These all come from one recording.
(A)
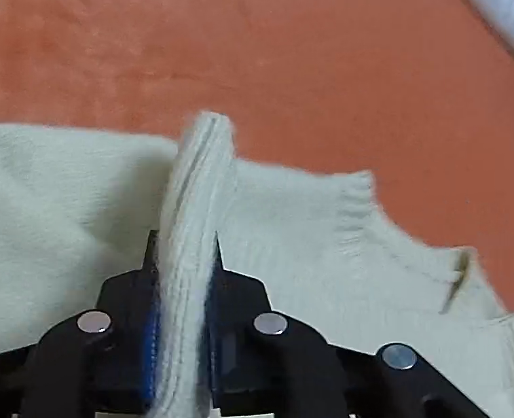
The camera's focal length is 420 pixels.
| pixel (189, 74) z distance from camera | 20.7 centimetres |
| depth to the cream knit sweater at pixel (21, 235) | 12.1 centimetres |
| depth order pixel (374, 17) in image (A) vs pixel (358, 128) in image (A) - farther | Pixel (374, 17) in image (A) |
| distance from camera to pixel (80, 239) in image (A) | 13.2 centimetres |
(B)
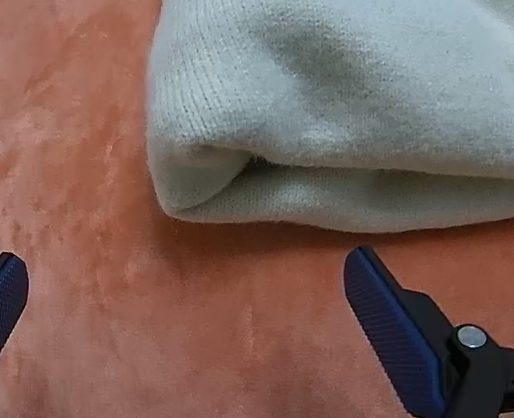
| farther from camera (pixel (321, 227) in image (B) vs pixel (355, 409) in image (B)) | Pixel (321, 227) in image (B) |
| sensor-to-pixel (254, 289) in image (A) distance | 10.2 centimetres |
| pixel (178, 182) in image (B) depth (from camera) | 13.9 centimetres |
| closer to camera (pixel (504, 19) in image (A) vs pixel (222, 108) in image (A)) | Pixel (222, 108) in image (A) |
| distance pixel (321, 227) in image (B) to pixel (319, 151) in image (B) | 5.3 centimetres |
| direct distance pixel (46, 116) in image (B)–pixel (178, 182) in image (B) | 11.5 centimetres |
